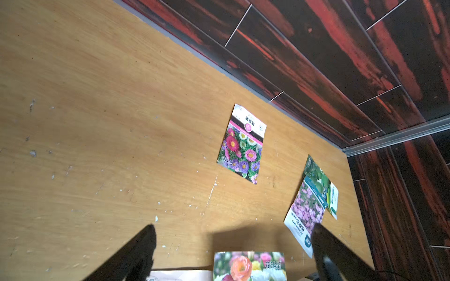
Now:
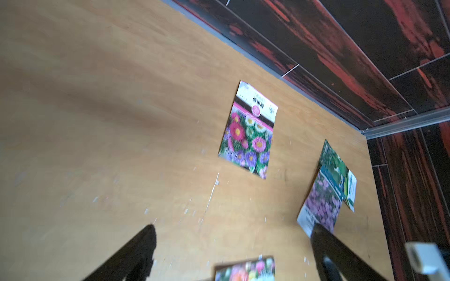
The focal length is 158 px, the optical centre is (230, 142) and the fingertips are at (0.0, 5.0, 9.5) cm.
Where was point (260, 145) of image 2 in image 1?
[252, 156]
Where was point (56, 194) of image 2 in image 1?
[93, 184]
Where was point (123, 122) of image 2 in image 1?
[143, 132]
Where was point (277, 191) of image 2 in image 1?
[266, 195]
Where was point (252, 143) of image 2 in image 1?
[245, 154]
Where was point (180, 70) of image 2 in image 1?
[188, 94]
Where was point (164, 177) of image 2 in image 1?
[173, 176]
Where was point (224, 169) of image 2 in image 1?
[221, 174]
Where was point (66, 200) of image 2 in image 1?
[100, 189]
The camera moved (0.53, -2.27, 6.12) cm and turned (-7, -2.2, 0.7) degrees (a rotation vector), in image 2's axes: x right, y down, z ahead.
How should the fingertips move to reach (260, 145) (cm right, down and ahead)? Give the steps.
Same point in image 1: (252, 156)
Lens distortion: small
Without the rotation = (252, 156) rotated by (7, 2.2, -0.7) degrees = (258, 136)
Shift in y = 136 − 145 = -9 px, too small to triangulate
Estimated depth ≈ 33.2 cm
Right of the camera = (x − centre x) × depth ÷ focal length = (260 − 230) × 33.2 ÷ 158 = 6.3 cm
Down from the camera = (y − centre y) × depth ÷ focal length = (145 − 142) × 33.2 ÷ 158 = 0.6 cm
From the fingertips = (right, down, depth) − fingertips = (6.3, 0.6, 33.2) − (0.0, 5.0, 9.5) = (6.3, -4.4, 23.7) cm
Between the fingers? no
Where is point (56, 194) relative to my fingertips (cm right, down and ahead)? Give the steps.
Same point in image 1: (93, 184)
Lens distortion: small
Without the rotation = (93, 184) rotated by (7, 2.2, -0.7) degrees = (107, 164)
Shift in x = 107 − 56 = 51 px
Pixels from centre = 107 − 230 = -123 px
Depth = (focal length × move right − pixels from centre × move ahead) ÷ shift = (158 × 0.53 − (-123) × 6.12) ÷ 51 = (83.74 − (-752.76)) ÷ 51 = 836.5 ÷ 51 = 16.4 cm
Right of the camera ≈ -18.1 cm
Down from the camera ≈ 5.0 cm
From the fingertips = (right, down, depth) − fingertips = (-18.1, 5.0, 16.4) − (0.0, 5.0, 9.5) = (-18.1, 0.0, 6.9) cm
Between the fingers? no
